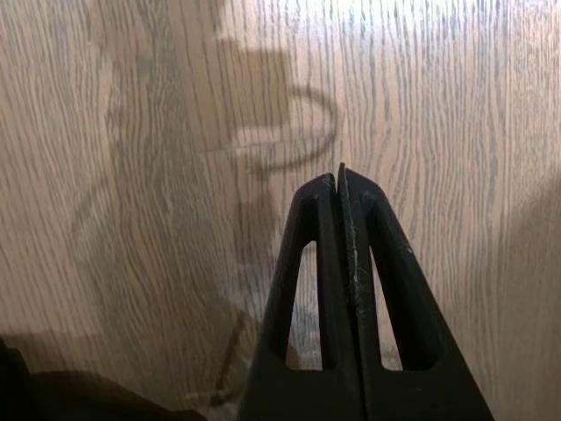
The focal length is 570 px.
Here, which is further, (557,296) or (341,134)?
(557,296)

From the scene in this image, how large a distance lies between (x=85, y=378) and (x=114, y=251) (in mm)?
150

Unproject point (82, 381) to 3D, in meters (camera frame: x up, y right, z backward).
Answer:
(-0.170, -0.199, -0.566)

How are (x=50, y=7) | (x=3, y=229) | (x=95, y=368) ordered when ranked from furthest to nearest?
(x=95, y=368) > (x=3, y=229) > (x=50, y=7)

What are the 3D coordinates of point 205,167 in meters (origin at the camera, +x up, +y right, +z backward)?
(0.038, -0.064, -0.479)

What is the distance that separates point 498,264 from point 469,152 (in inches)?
4.64

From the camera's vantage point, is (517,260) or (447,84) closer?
(447,84)

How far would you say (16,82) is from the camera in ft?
1.476

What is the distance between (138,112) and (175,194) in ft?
0.247

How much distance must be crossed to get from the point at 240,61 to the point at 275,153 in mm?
80

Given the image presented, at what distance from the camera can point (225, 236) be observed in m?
0.504

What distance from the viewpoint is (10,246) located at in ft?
1.664

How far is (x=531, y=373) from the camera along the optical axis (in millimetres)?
578

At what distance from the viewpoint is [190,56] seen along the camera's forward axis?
44.4cm

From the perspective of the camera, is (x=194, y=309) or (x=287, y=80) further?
(x=194, y=309)

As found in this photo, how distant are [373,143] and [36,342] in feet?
1.220

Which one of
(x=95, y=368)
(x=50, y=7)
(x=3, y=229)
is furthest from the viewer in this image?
(x=95, y=368)

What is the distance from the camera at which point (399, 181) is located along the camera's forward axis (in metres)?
0.486

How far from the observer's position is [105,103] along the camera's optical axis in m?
0.457

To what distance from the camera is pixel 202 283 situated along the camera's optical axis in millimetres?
523

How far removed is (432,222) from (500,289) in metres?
0.104

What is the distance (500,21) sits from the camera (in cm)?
43.6

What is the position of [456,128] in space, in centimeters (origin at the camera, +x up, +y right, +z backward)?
(6.9, 14.6, -46.9)
